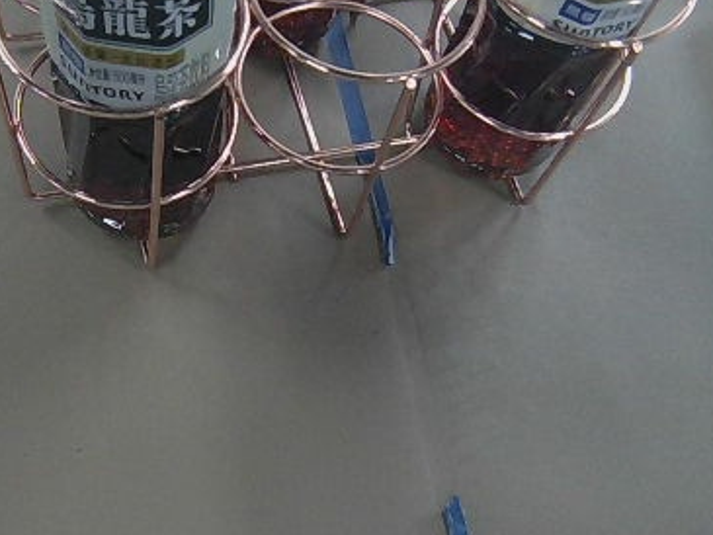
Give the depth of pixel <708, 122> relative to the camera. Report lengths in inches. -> Approx. 18.9in.
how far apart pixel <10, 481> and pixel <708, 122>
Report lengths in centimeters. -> Approx. 37.4cm.
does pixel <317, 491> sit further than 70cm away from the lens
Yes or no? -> No.
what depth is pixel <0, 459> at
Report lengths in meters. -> Approx. 0.339m.
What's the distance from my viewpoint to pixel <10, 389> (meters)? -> Approx. 0.351m.
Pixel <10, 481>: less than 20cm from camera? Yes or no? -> No.
